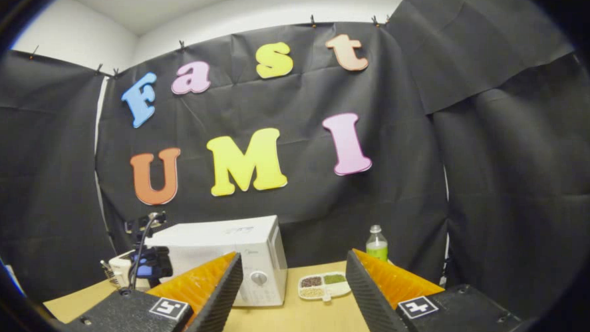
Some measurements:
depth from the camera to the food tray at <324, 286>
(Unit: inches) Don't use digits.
twenty-two inches
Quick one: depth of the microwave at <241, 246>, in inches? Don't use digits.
nineteen inches
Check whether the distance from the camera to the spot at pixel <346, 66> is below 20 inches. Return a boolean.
false
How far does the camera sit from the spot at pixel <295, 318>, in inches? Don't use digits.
sixteen inches
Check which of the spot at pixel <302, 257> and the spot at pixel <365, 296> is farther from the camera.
the spot at pixel <302, 257>
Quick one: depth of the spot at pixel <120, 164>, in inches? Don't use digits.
thirty-three inches
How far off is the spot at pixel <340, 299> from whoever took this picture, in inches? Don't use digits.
nineteen inches
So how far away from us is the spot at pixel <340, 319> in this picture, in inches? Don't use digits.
fifteen inches
